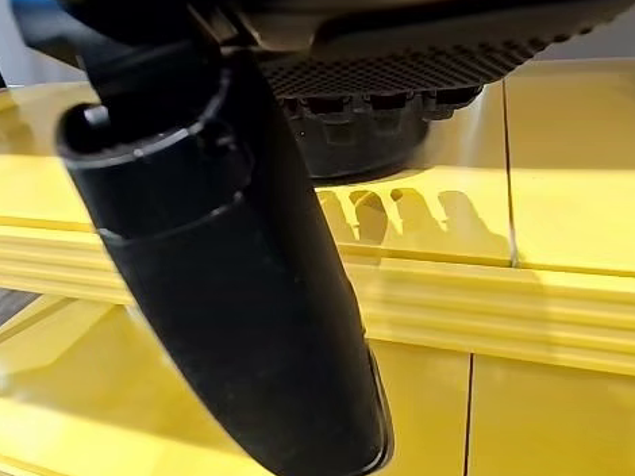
Looking through the camera, point (368,399) is about 7.3cm away.
Measured from the camera, point (272,429) is 7.1cm away.
A straight line from point (334,256) to point (368,399) would be 2.8cm long.
The Euclidean distance from point (570,287) to point (358,414) measures 11.9cm.
Relative to the camera, point (358,414) sits at a depth of 7.2cm.
The estimated depth of point (30,267) from the camera is 24.4cm.
Point (570,287) appears at a camera distance of 14.9cm.
